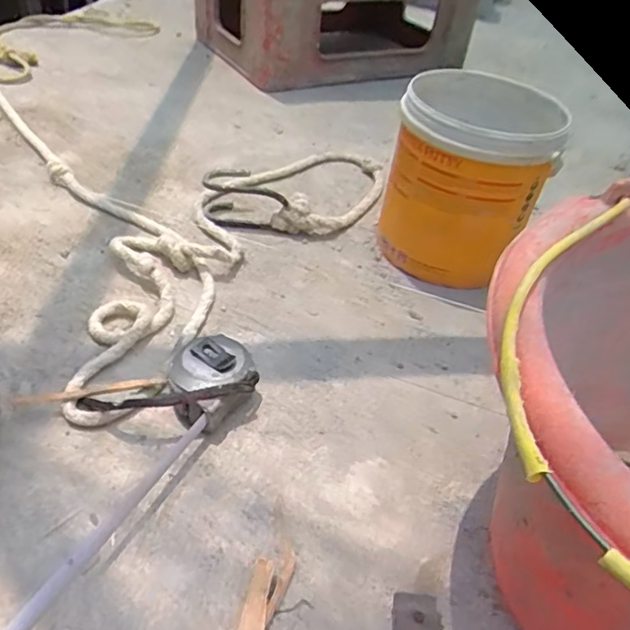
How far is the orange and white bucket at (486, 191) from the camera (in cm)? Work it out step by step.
Edges: (494, 74), (441, 286)
Real size ~ 21.9 cm
Size in the image = sqrt((494 - 441)**2 + (286 - 74)**2) = 219 px
Focal length ~ 570 px
Depth = focal length * real size / size in the image = 570 * 21.9 / 219 = 57.0 cm
